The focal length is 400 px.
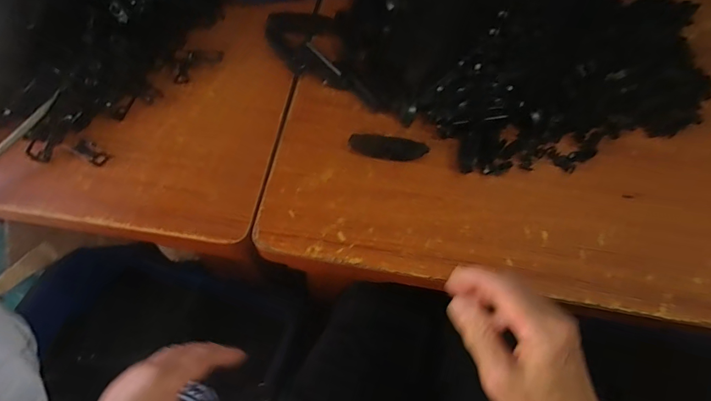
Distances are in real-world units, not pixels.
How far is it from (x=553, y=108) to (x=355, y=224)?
0.252 m

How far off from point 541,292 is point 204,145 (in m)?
0.357

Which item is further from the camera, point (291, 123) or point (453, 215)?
point (291, 123)

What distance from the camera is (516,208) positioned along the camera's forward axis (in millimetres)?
398

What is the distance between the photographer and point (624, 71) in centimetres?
44.4

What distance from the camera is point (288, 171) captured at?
1.319 ft

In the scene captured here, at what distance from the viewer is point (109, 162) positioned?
0.402 metres

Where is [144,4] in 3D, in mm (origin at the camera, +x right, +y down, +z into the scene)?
(-242, -225, 459)

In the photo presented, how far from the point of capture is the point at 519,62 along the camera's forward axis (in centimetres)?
43.7

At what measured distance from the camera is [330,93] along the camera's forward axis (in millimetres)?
455

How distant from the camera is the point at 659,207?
15.94 inches

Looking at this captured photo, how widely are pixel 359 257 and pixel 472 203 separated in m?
0.128

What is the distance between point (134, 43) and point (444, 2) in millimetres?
355

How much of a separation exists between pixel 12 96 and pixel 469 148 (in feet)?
1.513

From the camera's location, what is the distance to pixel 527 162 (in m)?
0.420

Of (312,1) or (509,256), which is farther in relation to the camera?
(312,1)

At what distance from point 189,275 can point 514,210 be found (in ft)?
1.831

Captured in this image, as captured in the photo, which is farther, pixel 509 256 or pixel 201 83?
pixel 201 83

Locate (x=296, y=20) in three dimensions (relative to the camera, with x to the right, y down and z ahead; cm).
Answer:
(-7.3, -22.1, 49.4)

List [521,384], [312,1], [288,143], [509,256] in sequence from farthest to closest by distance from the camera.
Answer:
1. [312,1]
2. [288,143]
3. [509,256]
4. [521,384]

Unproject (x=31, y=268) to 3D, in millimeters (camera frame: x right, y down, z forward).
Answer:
(-454, 95, 560)

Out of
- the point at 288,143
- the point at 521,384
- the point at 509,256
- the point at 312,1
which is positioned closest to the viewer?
the point at 521,384

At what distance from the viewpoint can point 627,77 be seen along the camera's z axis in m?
0.441
